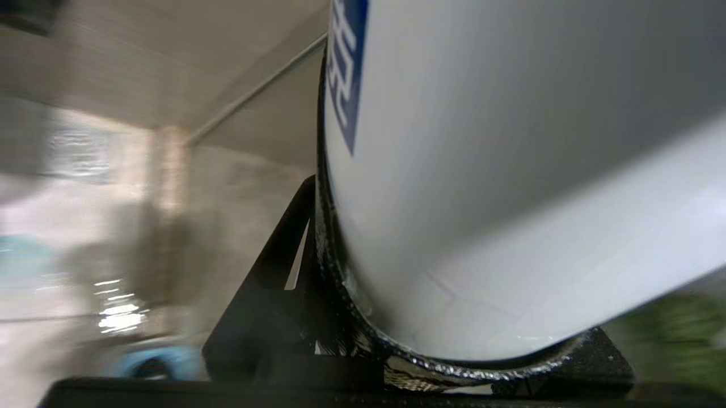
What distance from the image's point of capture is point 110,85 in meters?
0.59

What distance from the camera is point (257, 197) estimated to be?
918mm

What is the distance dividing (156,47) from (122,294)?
47.0 cm

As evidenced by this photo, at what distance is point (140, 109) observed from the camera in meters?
0.68

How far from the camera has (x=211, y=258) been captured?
0.80 m

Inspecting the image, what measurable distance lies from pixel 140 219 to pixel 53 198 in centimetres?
14.4

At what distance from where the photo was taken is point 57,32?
1.559 ft

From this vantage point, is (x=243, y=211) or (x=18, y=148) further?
(x=243, y=211)

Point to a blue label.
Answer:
(351, 72)

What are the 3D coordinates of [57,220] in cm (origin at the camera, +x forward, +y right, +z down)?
(65.1, -55.2, 2.7)

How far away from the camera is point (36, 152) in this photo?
25.60 inches

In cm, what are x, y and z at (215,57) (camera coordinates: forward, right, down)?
(53.0, -21.6, -21.7)

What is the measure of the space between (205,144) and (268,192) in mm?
206

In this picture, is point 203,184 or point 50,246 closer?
point 50,246

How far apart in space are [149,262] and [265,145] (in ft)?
1.09

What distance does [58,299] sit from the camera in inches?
24.68

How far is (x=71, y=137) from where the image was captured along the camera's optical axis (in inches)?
27.29

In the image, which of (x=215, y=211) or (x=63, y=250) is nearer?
(x=63, y=250)
